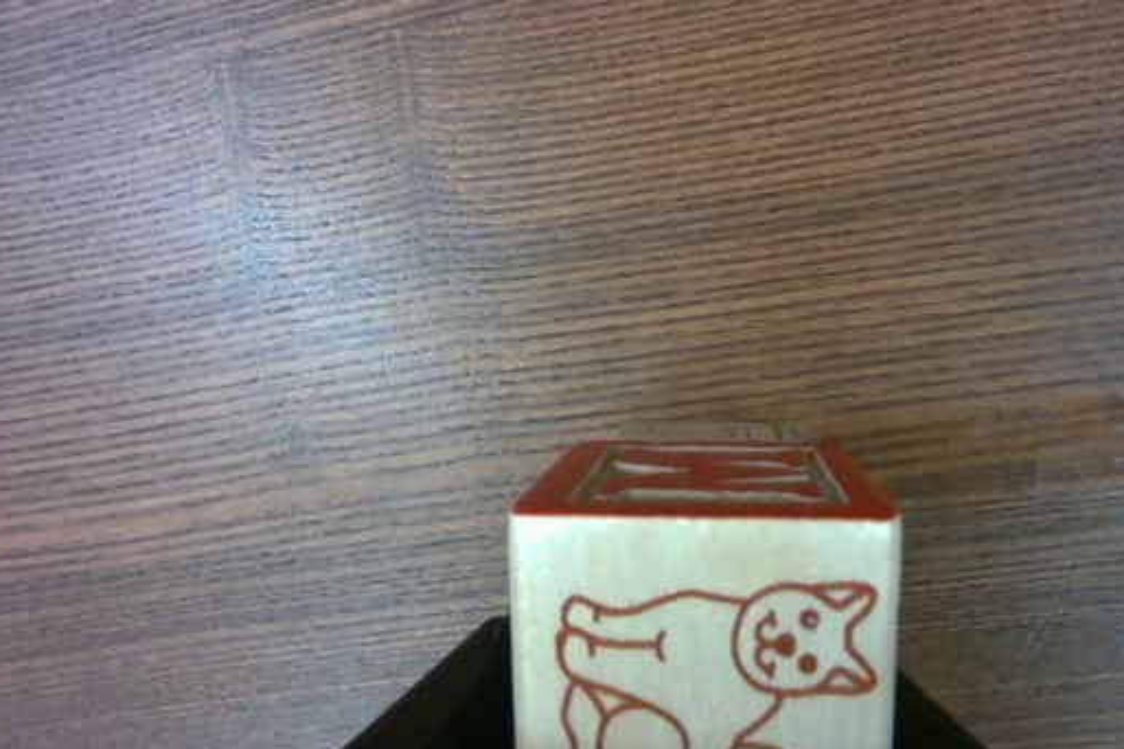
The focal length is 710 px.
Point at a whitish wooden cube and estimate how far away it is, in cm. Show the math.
Position in the image: (708, 550)
Edge pixels: (513, 614), (895, 614)
Size in the image = 895 - 513 = 382 px
True size: about 3.2 cm
Distance = focal length * true size / size in the image = 710 * 3.2 / 382 = 5.9 cm
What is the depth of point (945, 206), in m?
0.138
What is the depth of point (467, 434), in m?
0.149
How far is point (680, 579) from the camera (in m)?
0.056
